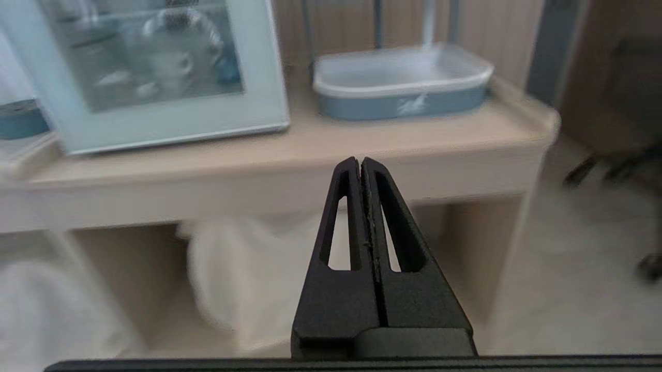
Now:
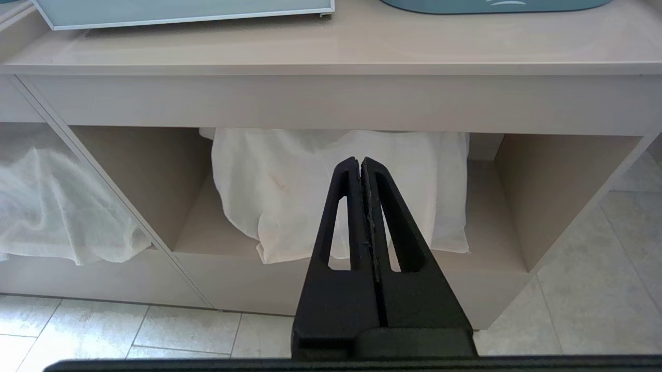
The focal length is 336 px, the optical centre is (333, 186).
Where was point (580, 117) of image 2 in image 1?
[477, 183]
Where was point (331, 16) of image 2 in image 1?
[287, 129]
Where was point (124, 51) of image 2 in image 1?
[126, 165]
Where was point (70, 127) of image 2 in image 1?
[66, 232]
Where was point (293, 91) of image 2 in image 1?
[261, 183]
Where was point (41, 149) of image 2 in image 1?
[24, 261]
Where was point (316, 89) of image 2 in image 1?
[278, 180]
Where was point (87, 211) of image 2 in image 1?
[59, 321]
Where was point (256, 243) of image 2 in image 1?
[233, 335]
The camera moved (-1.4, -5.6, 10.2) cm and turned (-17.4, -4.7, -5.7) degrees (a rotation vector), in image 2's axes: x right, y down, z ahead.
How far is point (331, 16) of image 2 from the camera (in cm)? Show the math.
Same point in image 1: (287, 129)
Lens distortion: small
Without the rotation = (287, 129) rotated by (17.4, 4.7, 5.7) degrees = (323, 12)
Shift in x = 323 - 331 = -8 px, too small to triangulate
Depth by eye ≈ 45.0 cm
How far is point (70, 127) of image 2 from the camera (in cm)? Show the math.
Same point in image 1: (66, 232)
Lens distortion: small
Without the rotation = (66, 232) rotated by (17.4, 4.7, 5.7) degrees = (106, 105)
Shift in x = 106 - 70 = 36 px
Pixels from centre = 106 - 333 = -227 px
Depth = (focal length * move right - pixels from centre * move ahead) / shift = (336 * (-1.4) - (-227) * 10.2) / 36 = (-470.4 - (-2315.4)) / 36 = 1845 / 36 = 51.2 cm
